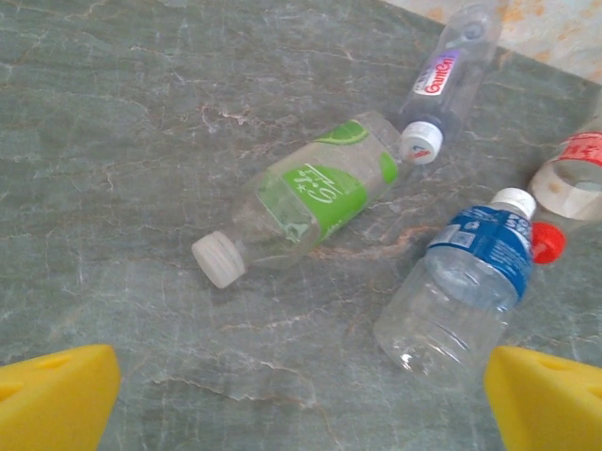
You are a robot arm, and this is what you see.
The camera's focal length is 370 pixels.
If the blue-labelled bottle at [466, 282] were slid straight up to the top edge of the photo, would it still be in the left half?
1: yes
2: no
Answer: 2
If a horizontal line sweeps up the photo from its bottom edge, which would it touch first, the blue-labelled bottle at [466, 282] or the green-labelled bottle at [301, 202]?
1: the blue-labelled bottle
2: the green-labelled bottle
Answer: 1
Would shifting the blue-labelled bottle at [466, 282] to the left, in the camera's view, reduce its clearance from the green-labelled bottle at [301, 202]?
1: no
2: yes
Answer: 2
